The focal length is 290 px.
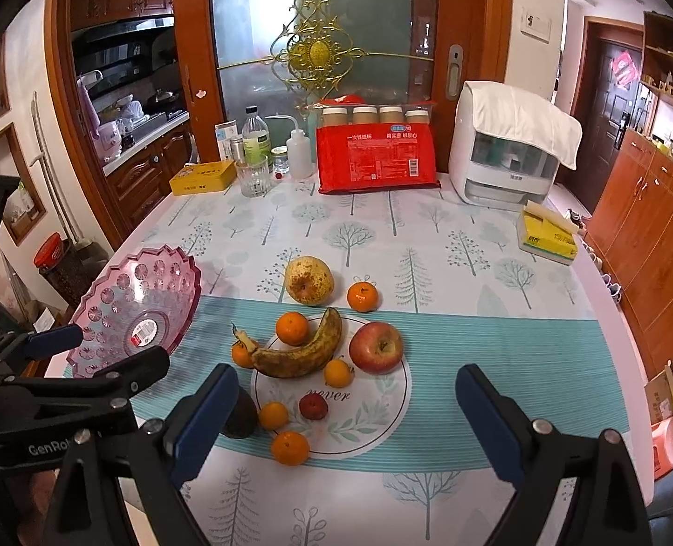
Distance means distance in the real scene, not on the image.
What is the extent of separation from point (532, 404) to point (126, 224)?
5.612 feet

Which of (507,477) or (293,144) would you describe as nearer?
(507,477)

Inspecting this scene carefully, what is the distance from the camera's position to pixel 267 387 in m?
0.33

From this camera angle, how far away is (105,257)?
1.22m

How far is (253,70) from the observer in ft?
2.10

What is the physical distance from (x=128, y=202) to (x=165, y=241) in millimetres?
1084

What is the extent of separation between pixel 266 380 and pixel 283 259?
0.744 feet

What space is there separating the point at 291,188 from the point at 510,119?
530mm

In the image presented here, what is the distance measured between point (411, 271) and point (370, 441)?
0.28m

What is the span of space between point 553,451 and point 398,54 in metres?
0.82

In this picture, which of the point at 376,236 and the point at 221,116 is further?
the point at 221,116

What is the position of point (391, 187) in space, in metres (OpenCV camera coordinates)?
(0.134, -0.211, 0.673)

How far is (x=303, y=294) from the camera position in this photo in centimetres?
39.3

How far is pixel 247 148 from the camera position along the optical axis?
2.246 ft

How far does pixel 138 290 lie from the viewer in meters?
0.43

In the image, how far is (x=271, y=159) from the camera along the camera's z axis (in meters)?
0.73

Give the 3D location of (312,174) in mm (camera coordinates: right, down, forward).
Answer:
(-65, -264, 729)

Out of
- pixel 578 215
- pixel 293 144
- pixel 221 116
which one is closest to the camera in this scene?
pixel 293 144

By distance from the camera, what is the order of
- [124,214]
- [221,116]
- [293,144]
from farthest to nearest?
1. [124,214]
2. [221,116]
3. [293,144]

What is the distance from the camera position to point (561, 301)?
1.328ft

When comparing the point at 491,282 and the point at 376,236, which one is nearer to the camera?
the point at 491,282

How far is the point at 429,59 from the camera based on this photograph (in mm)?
554

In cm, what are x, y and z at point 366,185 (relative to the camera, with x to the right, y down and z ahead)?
(6.7, -20.0, 62.6)
